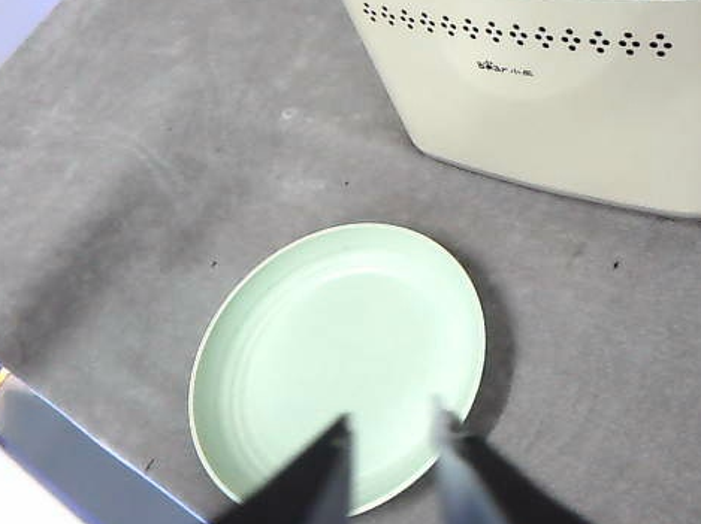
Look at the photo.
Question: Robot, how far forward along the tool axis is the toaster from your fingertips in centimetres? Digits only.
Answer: 20.8

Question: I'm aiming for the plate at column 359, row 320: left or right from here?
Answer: left

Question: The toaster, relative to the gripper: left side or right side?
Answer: right

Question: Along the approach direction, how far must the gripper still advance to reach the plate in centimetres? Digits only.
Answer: 29.7

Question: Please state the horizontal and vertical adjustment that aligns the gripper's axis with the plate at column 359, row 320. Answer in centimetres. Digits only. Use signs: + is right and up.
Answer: -2.6, -10.3

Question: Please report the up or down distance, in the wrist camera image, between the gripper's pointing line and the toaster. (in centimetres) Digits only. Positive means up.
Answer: 5.6

